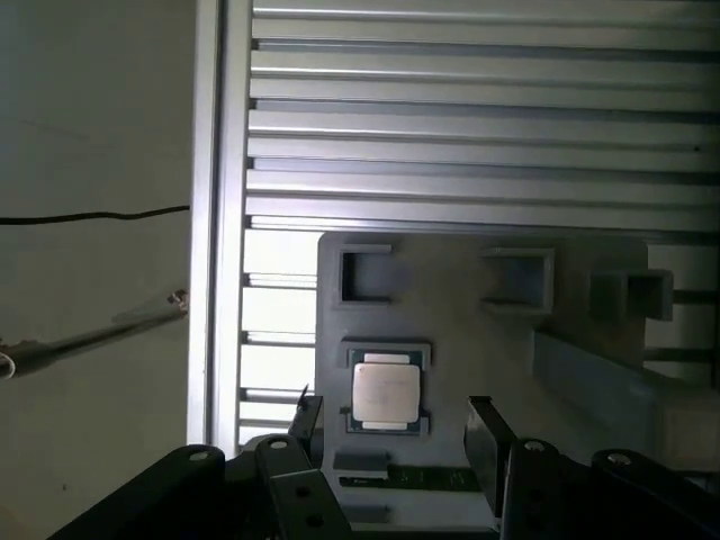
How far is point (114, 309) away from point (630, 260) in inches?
47.09

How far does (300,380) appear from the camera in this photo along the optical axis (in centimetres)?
30.6

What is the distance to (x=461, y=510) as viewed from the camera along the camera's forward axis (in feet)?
0.978

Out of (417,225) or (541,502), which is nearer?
(541,502)

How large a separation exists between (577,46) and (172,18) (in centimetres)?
116.1

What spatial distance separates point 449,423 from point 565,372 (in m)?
0.089

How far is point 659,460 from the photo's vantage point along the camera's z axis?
15.6 cm

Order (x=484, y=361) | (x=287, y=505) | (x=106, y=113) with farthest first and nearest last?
1. (x=106, y=113)
2. (x=484, y=361)
3. (x=287, y=505)

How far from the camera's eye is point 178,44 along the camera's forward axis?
112.8cm

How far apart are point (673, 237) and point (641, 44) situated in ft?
0.425

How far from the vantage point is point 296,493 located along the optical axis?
8.9 centimetres

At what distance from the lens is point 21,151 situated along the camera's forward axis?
1.151 metres

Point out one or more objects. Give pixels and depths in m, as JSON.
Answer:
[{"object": "cpu", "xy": [385, 392], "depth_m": 0.282}, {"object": "grey tray", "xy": [444, 309], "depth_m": 0.294}]

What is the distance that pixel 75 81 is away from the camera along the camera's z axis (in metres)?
1.141

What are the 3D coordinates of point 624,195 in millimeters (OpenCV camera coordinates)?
(176, -54, 294)

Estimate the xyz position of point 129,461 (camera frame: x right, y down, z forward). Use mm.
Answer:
(-614, 495, 1169)

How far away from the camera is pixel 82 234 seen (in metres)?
1.151

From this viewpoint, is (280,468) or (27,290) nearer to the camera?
(280,468)
